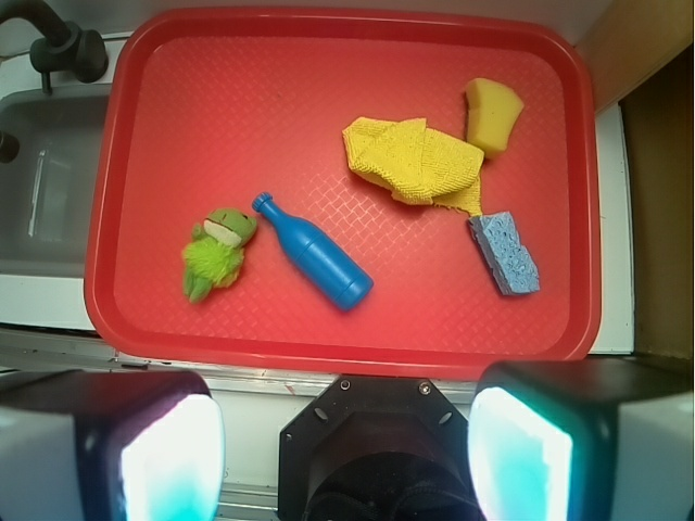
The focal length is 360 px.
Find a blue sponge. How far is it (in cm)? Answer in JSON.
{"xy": [503, 253], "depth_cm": 26.9}
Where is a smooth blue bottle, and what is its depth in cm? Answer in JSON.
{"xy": [313, 253], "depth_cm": 27.0}
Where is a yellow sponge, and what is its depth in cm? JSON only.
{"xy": [493, 114], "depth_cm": 28.0}
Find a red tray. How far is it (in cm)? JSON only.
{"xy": [185, 87], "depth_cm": 31.0}
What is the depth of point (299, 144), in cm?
30.4
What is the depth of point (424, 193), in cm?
26.2
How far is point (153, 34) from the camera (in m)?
0.308
